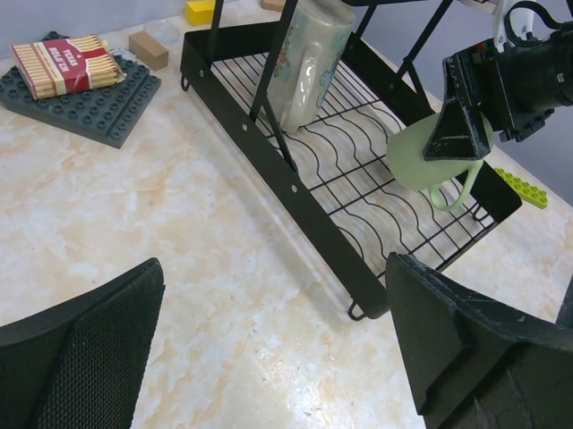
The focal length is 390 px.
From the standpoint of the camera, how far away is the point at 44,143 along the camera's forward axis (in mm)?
410

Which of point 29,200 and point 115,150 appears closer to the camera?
point 29,200

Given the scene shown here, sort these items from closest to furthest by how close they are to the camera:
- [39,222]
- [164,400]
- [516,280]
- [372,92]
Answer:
[164,400], [39,222], [516,280], [372,92]

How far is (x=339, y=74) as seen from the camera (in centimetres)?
65.0

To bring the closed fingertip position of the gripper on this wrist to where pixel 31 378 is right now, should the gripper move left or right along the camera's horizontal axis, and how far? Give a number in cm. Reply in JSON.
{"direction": "left", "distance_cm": 4.3}

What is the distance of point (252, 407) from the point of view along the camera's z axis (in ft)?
1.102

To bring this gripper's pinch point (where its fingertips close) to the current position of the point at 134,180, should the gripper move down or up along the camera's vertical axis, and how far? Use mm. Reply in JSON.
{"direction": "up", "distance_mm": 57}

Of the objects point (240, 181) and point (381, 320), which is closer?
point (381, 320)

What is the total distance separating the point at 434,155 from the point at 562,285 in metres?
0.317

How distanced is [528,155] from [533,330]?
78.0 cm

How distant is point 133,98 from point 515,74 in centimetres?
41.0

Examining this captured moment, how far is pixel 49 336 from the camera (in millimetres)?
76

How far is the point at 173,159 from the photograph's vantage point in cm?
45.3

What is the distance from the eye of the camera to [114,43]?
0.526 metres

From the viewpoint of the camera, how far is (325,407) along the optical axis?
1.170 feet

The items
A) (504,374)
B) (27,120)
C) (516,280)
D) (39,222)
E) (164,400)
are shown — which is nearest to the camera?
(504,374)

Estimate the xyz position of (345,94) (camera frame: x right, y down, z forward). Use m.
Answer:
(0.095, -0.195, 0.629)

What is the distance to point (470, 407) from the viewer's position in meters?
0.087

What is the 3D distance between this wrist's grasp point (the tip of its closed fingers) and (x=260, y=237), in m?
0.286

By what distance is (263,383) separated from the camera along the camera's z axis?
350 mm

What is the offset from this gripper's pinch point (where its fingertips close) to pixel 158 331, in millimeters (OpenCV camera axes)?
(-112, 86, 196)

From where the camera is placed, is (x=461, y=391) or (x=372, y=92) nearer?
(x=461, y=391)

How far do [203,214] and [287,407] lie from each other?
0.212m

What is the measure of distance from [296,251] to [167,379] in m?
0.188

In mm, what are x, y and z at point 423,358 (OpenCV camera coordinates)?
(40, 42, 112)

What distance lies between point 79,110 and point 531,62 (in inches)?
17.63

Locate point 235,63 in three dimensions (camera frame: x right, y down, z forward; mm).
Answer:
(-79, -229, 586)
